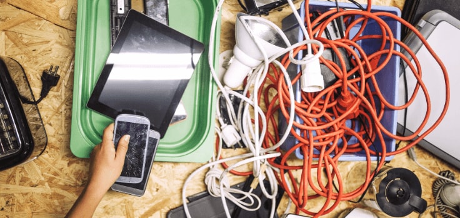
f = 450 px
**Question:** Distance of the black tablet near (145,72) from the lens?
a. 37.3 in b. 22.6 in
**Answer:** a. 37.3 in

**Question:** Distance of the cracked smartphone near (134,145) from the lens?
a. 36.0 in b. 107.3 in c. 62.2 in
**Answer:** a. 36.0 in

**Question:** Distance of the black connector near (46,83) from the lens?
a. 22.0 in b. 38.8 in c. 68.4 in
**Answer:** b. 38.8 in

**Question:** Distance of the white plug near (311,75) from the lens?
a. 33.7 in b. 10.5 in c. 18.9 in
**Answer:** a. 33.7 in

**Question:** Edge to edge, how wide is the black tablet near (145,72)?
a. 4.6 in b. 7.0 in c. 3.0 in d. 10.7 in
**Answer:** b. 7.0 in

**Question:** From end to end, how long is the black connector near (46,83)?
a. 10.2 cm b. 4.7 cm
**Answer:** a. 10.2 cm

